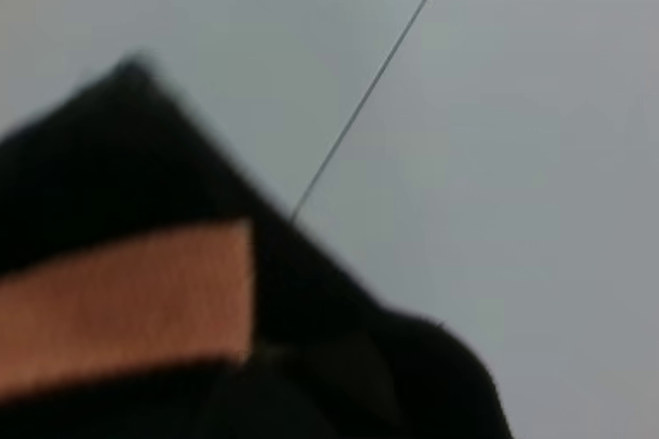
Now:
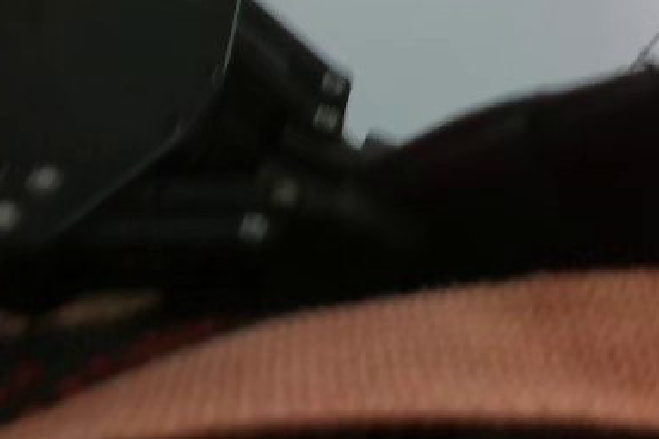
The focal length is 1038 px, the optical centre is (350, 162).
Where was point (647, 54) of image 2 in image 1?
[399, 44]
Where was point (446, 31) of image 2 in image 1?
[218, 41]
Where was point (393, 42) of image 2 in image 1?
[168, 56]
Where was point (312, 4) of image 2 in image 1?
[87, 27]
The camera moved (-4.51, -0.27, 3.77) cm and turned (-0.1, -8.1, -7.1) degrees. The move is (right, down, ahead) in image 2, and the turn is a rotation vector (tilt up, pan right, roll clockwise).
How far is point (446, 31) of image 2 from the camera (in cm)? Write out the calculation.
Same point in image 1: (218, 41)
Lens distortion: small
With the camera's turn undone = (218, 41) rotated by (0.1, 8.1, 7.1) degrees = (381, 34)
Disparity in x = 381 - 446 = -65 px
Pixels from centre = 381 - 350 = 31 px
Depth = (focal length * move right - pixels from centre * move ahead) / disparity = (1038 * (-4.51) - 31 * 3.77) / (-65) = (-4681.38 - 116.87) / (-65) = -4798.25 / (-65) = 73.8 cm
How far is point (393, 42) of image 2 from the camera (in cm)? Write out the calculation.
Same point in image 1: (168, 56)
Lens distortion: small
With the camera's turn undone = (168, 56) rotated by (0.1, 8.1, 7.1) degrees = (331, 43)
Disparity in x = 331 - 393 = -62 px
Pixels from centre = 331 - 350 = -19 px
Depth = (focal length * move right - pixels from centre * move ahead) / disparity = (1038 * (-4.51) - (-19) * 3.77) / (-62) = (-4681.38 - (-71.63)) / (-62) = -4609.75 / (-62) = 74.4 cm
